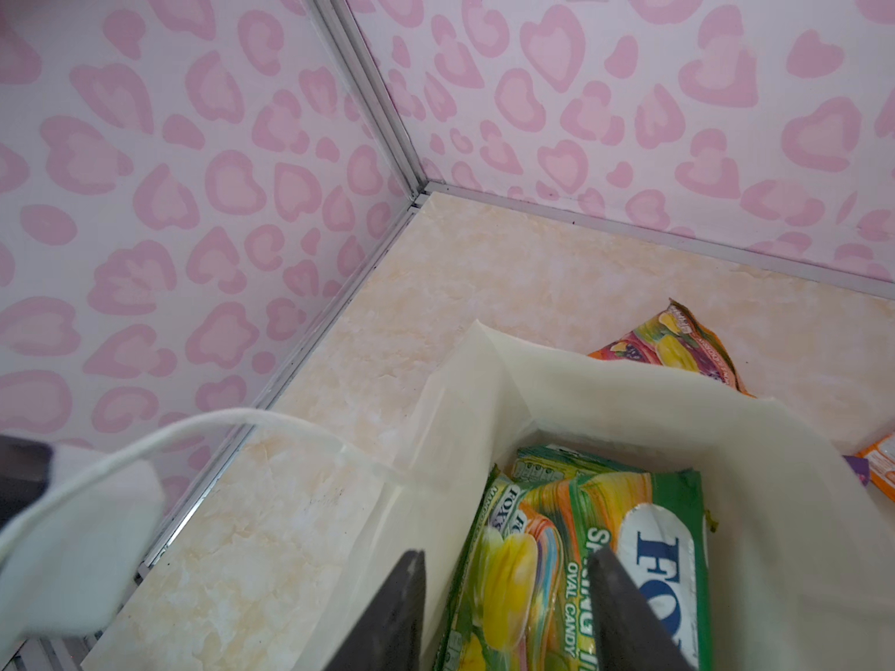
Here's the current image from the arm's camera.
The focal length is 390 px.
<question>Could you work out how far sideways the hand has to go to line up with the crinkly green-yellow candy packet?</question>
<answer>3 cm right</answer>
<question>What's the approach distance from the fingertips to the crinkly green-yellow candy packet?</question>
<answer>9 cm</answer>
